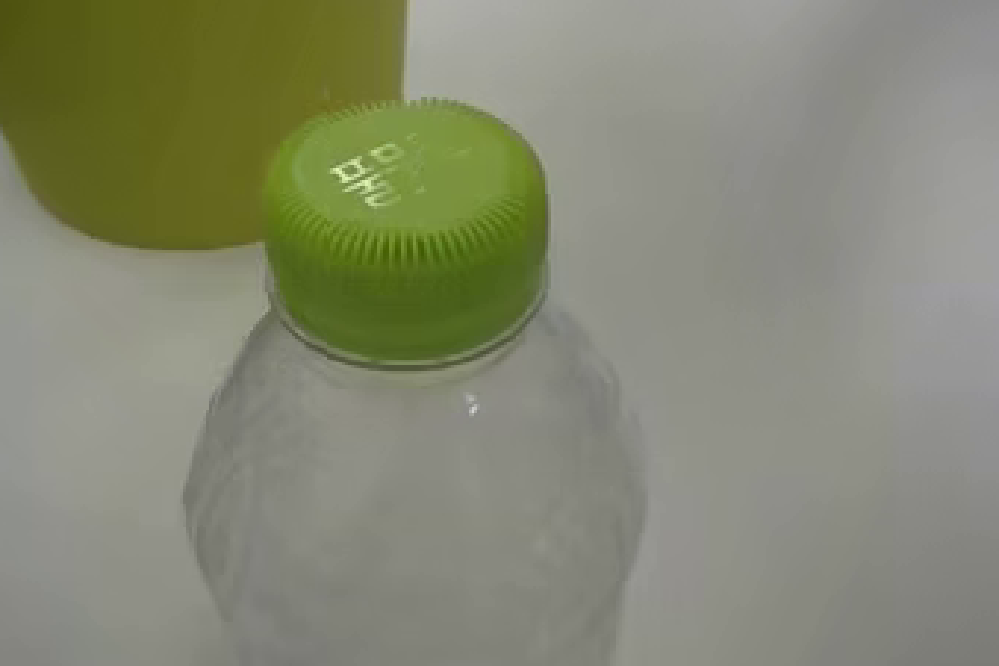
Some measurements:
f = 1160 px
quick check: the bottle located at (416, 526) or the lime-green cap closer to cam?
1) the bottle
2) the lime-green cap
2
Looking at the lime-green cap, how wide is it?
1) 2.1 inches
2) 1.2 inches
2
